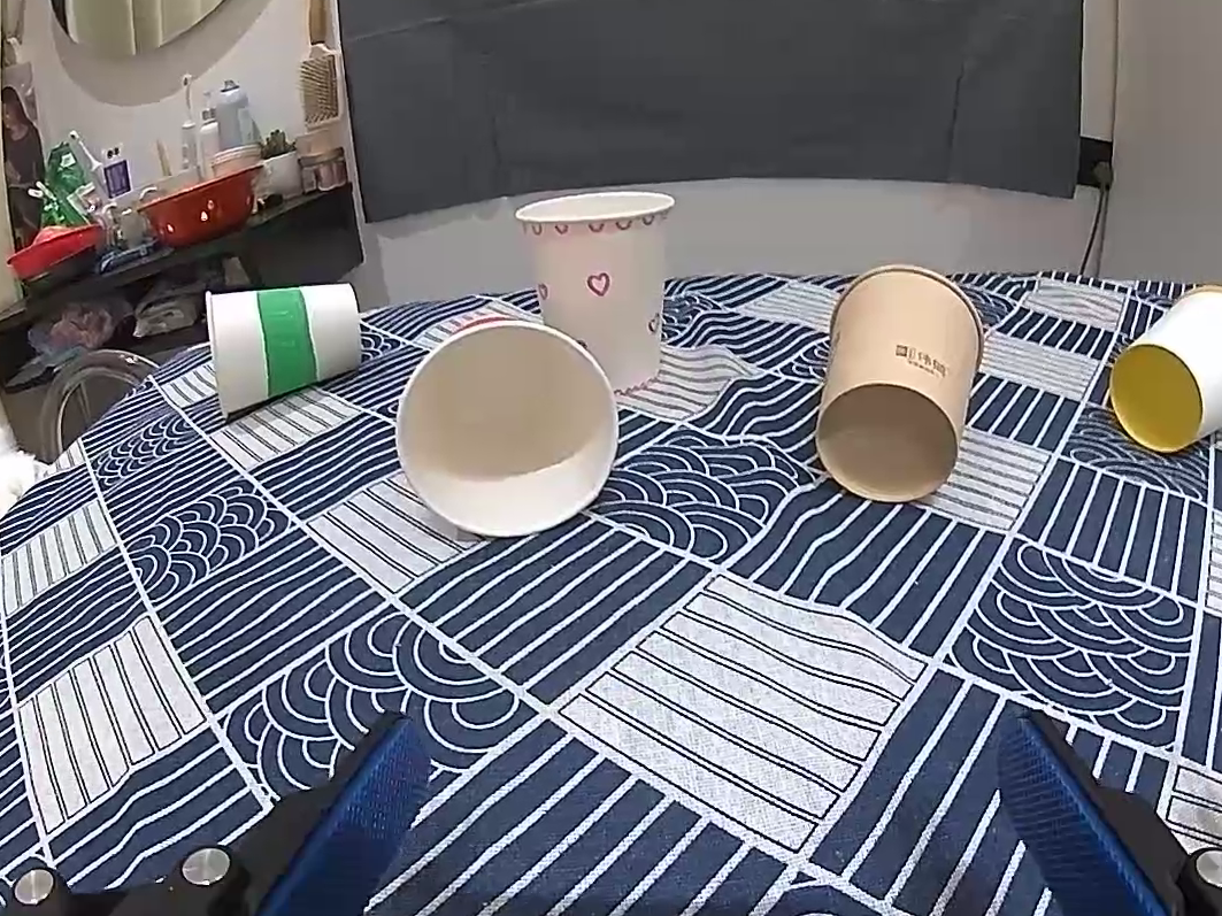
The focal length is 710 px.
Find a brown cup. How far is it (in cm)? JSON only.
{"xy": [906, 333], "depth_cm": 24.2}
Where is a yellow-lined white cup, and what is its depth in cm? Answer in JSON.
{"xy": [1206, 364], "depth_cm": 25.4}
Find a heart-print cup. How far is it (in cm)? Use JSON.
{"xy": [599, 246], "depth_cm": 28.6}
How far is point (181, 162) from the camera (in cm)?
79.2
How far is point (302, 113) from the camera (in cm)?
81.8
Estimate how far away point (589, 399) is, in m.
0.233
